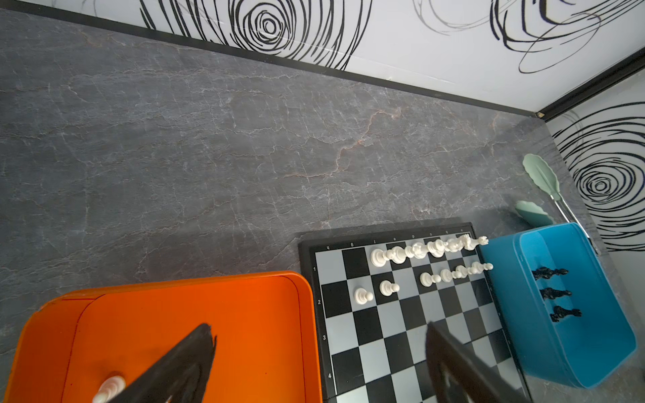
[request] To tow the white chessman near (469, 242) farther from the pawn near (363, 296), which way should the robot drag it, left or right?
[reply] right
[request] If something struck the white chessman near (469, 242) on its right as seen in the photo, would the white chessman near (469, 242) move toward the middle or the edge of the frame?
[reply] the middle
